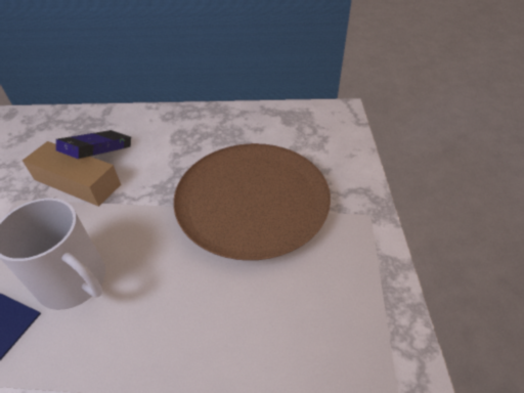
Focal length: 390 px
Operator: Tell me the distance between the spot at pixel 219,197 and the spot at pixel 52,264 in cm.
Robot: 23.9
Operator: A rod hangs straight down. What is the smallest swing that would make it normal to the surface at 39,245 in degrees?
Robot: 90
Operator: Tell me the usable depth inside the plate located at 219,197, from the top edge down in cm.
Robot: 1.3
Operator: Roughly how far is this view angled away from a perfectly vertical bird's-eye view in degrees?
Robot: 43
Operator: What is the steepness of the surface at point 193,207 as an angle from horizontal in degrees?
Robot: 1
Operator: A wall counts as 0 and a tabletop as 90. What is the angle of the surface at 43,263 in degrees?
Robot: 0
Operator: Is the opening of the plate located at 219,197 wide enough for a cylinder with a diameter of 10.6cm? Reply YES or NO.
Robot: YES
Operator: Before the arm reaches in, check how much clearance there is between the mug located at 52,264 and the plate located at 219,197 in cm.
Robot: 10.4
